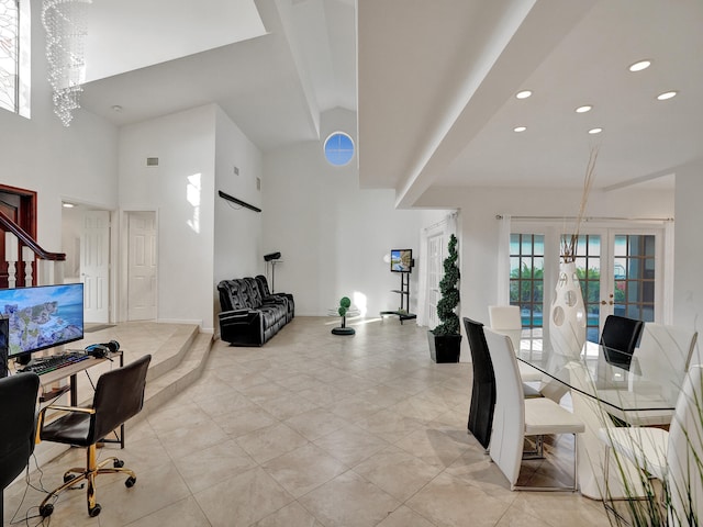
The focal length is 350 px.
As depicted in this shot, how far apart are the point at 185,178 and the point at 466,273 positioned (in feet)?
15.3

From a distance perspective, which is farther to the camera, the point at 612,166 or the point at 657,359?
the point at 612,166

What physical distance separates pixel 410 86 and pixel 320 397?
114 inches

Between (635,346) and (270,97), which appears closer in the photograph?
(635,346)

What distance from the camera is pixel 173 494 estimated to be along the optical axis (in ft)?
6.82

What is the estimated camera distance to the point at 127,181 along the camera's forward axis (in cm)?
584

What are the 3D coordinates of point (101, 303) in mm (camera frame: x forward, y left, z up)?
(5773, 4089, -656)

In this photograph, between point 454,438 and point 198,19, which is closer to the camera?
point 454,438

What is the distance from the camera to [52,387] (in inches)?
108

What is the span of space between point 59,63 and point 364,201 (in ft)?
19.0

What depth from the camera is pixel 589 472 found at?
2143 mm

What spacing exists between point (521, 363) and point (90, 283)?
6.39 m

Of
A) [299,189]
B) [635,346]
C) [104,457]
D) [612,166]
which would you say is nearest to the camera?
[104,457]

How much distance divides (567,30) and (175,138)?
5.94 metres

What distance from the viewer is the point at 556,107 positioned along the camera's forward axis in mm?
2457

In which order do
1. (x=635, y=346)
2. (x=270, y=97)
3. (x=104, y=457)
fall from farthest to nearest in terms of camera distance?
(x=270, y=97) → (x=635, y=346) → (x=104, y=457)

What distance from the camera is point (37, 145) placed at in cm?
436

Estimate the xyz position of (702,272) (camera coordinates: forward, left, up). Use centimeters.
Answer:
(354, -352, -9)

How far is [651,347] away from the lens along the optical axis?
289 cm

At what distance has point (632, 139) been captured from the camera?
3.09 meters

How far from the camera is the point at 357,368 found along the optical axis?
4.53 m

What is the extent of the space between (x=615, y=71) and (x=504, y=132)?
3.20 ft

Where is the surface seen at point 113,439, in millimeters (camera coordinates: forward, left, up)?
(2711, 1827, -1354)
